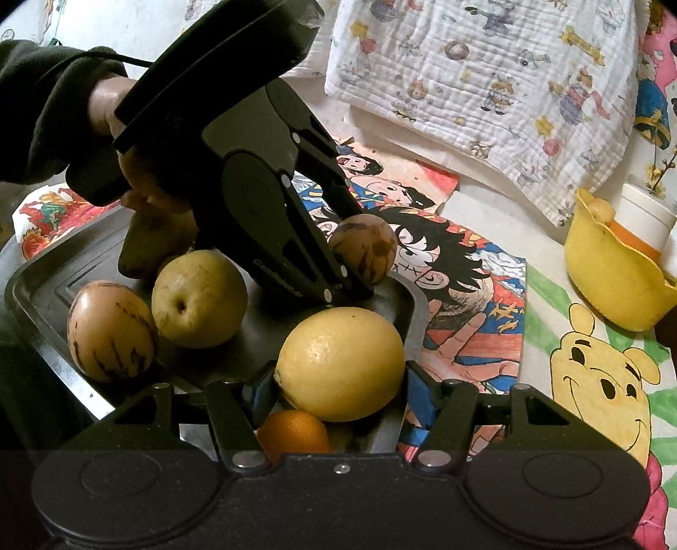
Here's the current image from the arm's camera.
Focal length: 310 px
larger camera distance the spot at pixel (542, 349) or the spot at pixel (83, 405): spot at pixel (542, 349)
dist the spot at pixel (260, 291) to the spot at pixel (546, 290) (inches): 11.8
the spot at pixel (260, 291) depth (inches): 8.7
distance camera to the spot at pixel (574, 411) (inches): 7.2
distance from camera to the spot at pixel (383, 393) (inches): 5.3
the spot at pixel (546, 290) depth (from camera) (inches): 12.0
